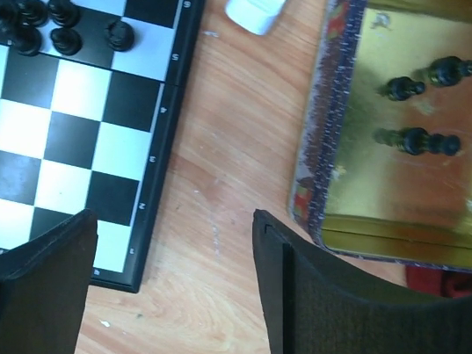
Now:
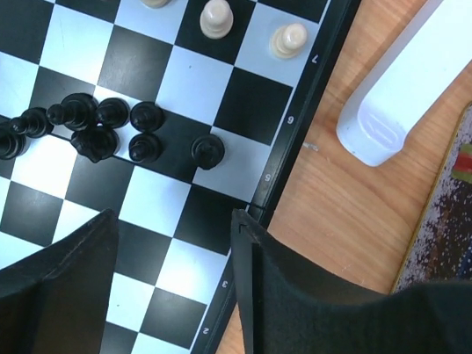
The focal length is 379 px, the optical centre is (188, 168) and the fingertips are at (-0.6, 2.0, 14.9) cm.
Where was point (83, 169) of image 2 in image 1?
[14, 68]
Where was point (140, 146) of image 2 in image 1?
[62, 40]
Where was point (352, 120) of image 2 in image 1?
out of view
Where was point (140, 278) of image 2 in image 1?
[76, 163]
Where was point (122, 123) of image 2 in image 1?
[44, 21]
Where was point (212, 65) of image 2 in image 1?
out of view
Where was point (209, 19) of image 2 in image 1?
out of view
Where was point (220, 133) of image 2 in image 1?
[130, 22]
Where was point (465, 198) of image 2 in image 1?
[332, 50]
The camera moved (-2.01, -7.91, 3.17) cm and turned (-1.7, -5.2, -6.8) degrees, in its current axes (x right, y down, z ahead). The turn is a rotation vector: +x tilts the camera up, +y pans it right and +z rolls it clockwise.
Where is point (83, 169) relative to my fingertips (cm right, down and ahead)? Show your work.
Same point in image 1: (14, 68)
Lens distortion: small
Corrected for the turn = (14, 68) rotated by (1.7, 5.2, 6.8) degrees = (66, 42)
Shift in y = 42 - 169 = -127 px
Pixels from centre = 42 - 168 = -126 px
Depth = (focal length * move down - pixels from centre * move ahead) / shift = (379 * (-7.91) - (-126) * 3.17) / (-127) = (-2997.89 - (-399.42)) / (-127) = -2598.47 / (-127) = 20.5 cm
Right of the camera = (x - centre x) * depth / focal length = (83 - 188) * 20.5 / 379 = -5.7 cm
Down from the camera = (y - centre y) * depth / focal length = (169 - 168) * 20.5 / 379 = 0.1 cm
Offset = (right, down, depth) - fingertips = (-5.7, 0.1, 20.5) - (-0.6, 2.0, 14.9) = (-5.1, -1.9, 5.6) cm
Between the fingers? no
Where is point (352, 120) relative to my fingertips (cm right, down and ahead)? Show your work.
Same point in image 1: out of view, so can't triangulate
Depth by eye ≈ 18.1 cm
Right of the camera = (x - centre x) * depth / focal length = (352 - 188) * 18.1 / 379 = 7.8 cm
Down from the camera = (y - centre y) * depth / focal length = (120 - 168) * 18.1 / 379 = -2.3 cm
Offset = (right, down, depth) - fingertips = (7.8, -2.3, 18.1) - (-0.6, 2.0, 14.9) = (8.4, -4.3, 3.2) cm
Between the fingers? no
